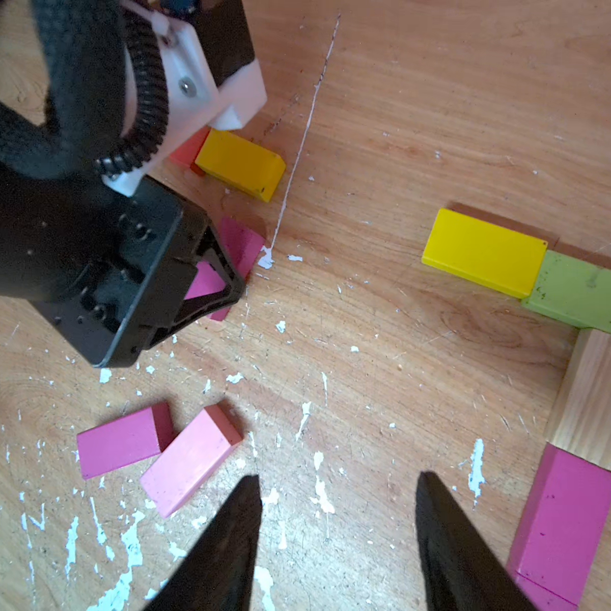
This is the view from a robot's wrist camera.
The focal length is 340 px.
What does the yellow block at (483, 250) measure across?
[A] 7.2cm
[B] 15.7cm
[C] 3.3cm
[C] 3.3cm
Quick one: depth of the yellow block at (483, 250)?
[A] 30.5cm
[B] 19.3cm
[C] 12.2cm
[B] 19.3cm
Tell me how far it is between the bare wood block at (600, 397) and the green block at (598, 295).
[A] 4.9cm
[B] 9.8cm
[A] 4.9cm
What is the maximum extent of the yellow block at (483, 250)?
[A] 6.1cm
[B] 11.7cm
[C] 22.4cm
[A] 6.1cm
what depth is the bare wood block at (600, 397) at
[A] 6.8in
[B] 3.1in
[A] 6.8in
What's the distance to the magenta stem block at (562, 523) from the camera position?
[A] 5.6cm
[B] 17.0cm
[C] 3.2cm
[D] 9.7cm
[B] 17.0cm
